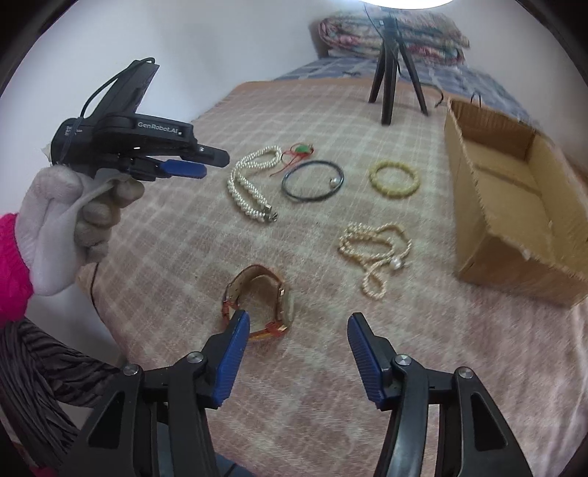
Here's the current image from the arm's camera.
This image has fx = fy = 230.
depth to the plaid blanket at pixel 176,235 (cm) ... 25.2
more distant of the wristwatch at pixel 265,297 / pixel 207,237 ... pixel 207,237
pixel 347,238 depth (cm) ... 19.3
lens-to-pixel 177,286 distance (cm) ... 21.0
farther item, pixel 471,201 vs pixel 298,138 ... pixel 298,138
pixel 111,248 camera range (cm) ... 27.9
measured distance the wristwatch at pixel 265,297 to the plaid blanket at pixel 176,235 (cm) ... 15.3
